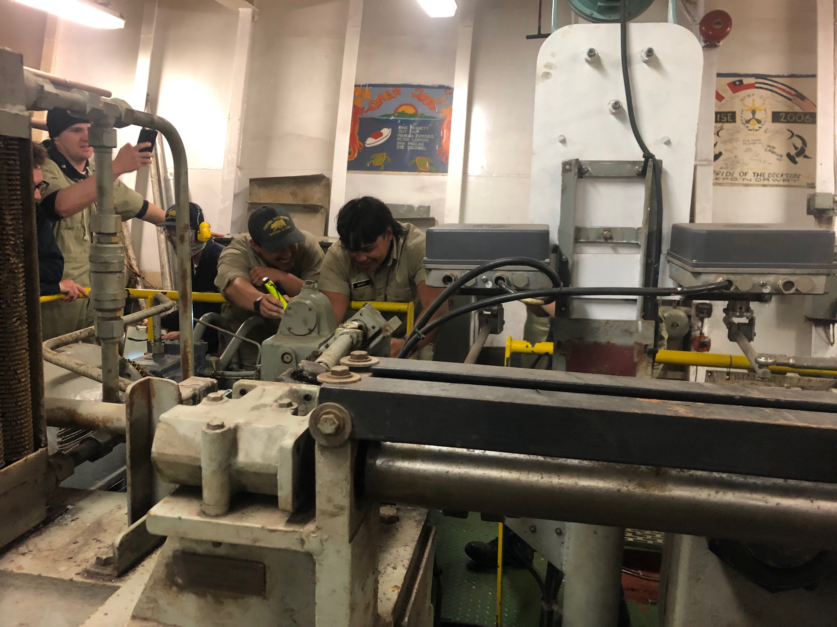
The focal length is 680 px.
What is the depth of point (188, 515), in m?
1.025
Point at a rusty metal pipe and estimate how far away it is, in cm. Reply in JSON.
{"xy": [180, 230], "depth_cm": 182.3}
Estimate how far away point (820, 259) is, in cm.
159.4
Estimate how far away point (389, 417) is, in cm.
97.3
